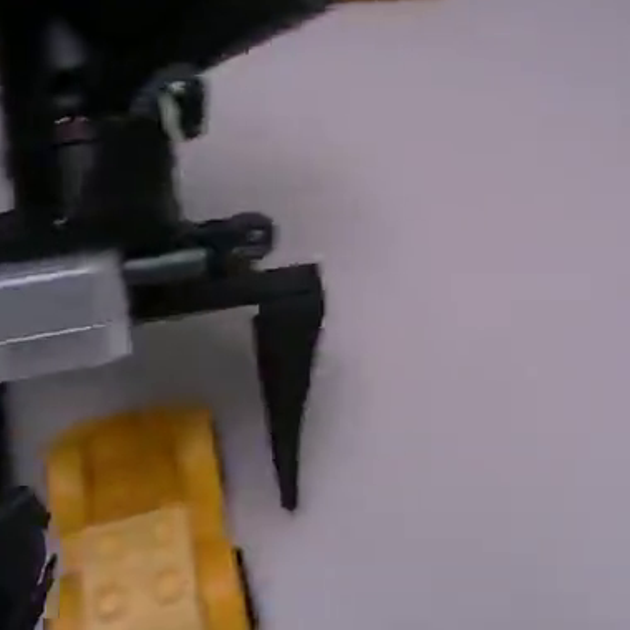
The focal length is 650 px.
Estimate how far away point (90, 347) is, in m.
0.15
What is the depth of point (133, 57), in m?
0.20
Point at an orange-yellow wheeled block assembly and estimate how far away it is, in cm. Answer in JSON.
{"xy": [150, 592], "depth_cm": 18.7}
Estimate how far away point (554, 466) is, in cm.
26.4
